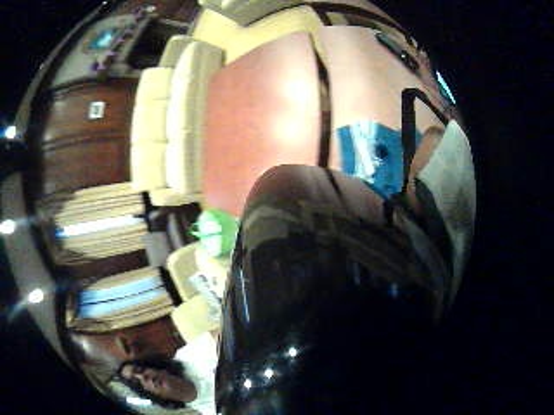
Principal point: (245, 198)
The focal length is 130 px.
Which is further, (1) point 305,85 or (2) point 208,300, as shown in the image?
(2) point 208,300

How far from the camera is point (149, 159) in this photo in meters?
1.228

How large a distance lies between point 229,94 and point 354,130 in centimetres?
52.9

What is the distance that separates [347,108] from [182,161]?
1.045m

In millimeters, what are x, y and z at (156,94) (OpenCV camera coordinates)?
(-991, -1164, 1050)

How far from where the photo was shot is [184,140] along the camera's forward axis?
0.937 metres

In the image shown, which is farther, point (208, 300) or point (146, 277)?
point (146, 277)

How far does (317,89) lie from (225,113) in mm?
404

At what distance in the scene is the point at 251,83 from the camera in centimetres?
40.9

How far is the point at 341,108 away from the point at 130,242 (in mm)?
3578

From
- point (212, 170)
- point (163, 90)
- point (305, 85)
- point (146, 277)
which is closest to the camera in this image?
point (305, 85)

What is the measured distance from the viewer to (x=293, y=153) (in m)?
0.361

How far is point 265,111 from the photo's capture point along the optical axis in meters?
0.398

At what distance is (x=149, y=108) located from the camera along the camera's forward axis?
1.067 meters

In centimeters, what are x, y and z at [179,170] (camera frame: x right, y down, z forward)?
(-55.9, -23.8, 103.7)

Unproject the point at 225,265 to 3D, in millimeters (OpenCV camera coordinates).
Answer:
(-131, 437, 811)

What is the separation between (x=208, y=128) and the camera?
648 mm

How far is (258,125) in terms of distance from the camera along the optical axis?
42.7 cm

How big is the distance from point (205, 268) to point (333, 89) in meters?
1.155

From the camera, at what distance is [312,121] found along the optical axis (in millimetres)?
302

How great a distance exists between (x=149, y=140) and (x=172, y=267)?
1.285 m

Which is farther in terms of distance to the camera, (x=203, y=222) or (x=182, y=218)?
(x=182, y=218)

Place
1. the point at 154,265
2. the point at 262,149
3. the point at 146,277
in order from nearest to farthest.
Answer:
the point at 262,149
the point at 154,265
the point at 146,277
